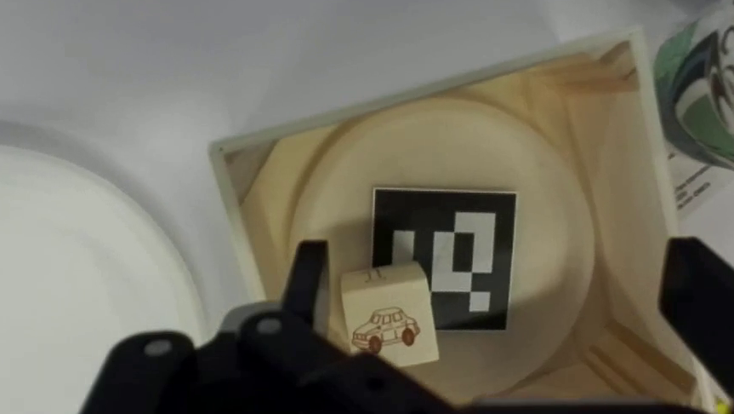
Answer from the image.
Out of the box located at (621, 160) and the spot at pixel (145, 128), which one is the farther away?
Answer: the spot at pixel (145, 128)
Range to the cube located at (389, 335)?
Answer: 8.2 in
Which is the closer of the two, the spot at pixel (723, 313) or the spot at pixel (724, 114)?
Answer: the spot at pixel (723, 313)
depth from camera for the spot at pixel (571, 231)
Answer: 9.3 in
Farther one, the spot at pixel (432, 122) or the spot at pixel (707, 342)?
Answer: the spot at pixel (432, 122)
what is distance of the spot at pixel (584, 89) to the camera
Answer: 7.9 in
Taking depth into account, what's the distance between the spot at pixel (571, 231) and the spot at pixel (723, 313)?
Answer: 4.2 in
